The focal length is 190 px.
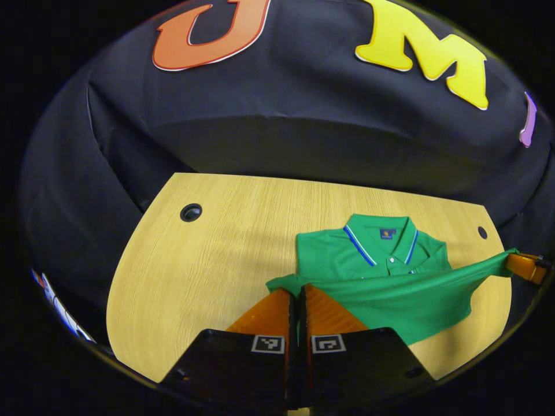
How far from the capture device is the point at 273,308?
10.3cm

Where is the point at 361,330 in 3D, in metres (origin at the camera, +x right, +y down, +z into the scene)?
(0.041, 0.072, 0.068)

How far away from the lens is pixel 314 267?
281 millimetres

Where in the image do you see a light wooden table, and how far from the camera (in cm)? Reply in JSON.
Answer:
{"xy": [208, 260], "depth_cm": 30.2}

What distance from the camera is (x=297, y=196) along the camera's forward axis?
0.404 m

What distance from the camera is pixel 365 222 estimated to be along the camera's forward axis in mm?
332

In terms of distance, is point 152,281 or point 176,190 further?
point 176,190

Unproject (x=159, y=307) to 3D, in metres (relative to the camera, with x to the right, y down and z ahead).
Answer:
(-0.213, 0.190, 0.229)

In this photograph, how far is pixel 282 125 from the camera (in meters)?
0.324

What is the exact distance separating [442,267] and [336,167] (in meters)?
0.341

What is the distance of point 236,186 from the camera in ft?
1.421

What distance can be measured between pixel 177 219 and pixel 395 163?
0.502 metres

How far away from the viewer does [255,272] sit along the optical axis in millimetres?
285

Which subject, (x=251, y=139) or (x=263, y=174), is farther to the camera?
(x=263, y=174)

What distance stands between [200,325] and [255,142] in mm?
400

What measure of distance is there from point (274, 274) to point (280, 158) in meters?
0.274

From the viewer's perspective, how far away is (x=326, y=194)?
405mm

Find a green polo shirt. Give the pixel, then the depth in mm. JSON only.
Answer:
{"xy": [382, 260], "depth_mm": 274}

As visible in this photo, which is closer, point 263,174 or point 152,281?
point 152,281
